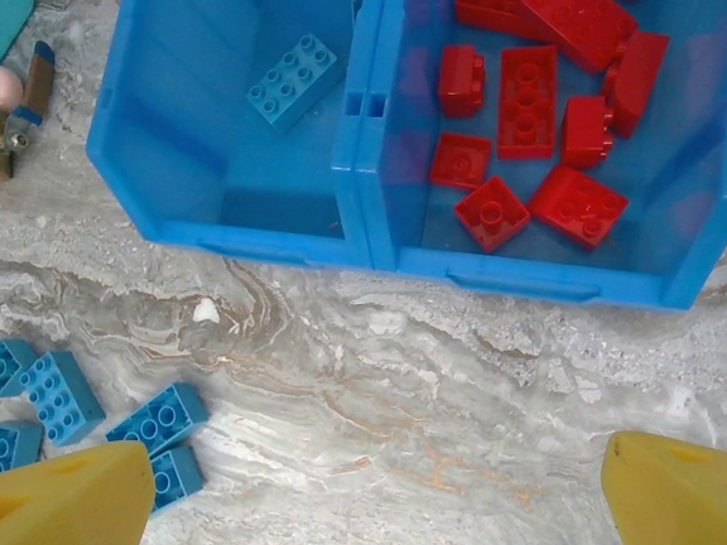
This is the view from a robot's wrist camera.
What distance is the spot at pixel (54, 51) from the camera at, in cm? Approx. 43.8 cm.
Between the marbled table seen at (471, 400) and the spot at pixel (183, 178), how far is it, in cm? Approx. 22.5 cm.
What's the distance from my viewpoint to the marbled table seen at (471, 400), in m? Approx. 0.295 m.
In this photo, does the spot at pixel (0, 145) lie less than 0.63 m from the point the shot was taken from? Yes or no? Yes.
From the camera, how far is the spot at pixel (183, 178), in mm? Approx. 313 mm.
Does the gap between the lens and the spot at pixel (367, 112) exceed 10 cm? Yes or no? Yes.
